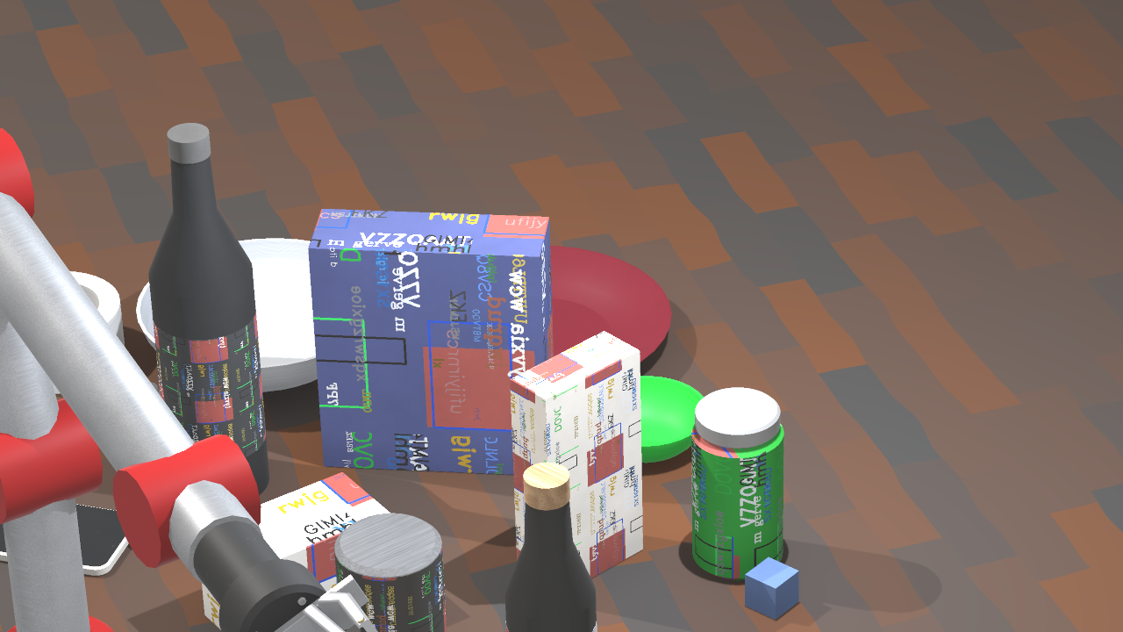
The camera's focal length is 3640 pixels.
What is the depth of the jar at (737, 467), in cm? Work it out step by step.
Actual size ≈ 14.0 cm
Edges: (737, 387), (737, 579)
Apparent size = 579 - 387 = 192 px
Distance = focal length · actual size / apparent size = 3640 · 14.0 / 192 = 265.4 cm
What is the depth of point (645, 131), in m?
3.217
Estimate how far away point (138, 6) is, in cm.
344.9
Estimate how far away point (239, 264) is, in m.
2.651
